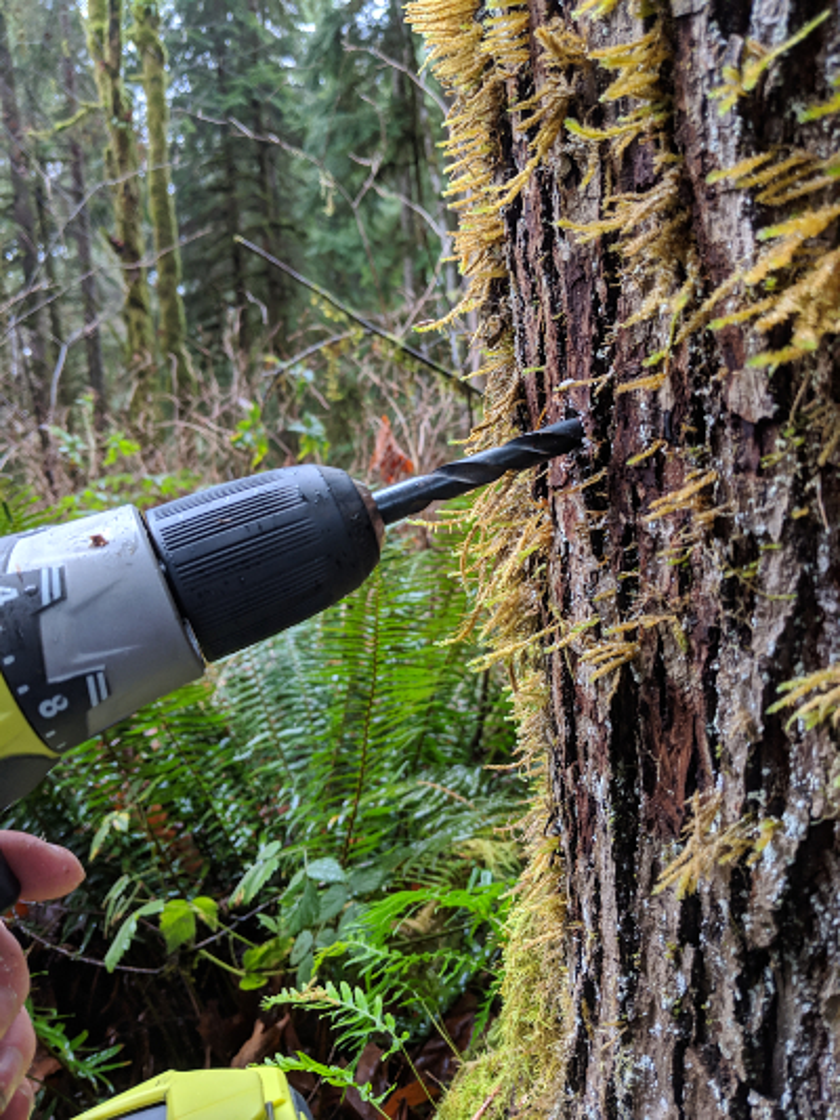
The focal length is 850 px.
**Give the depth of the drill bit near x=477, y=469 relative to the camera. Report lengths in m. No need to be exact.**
0.29 meters.

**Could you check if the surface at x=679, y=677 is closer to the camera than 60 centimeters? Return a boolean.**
True

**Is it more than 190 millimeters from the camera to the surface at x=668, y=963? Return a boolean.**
True

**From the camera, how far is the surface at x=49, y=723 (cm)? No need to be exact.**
28 centimeters.

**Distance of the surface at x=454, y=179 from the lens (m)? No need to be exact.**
0.33 meters.

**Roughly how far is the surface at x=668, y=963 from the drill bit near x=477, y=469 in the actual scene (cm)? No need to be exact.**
18 centimeters.

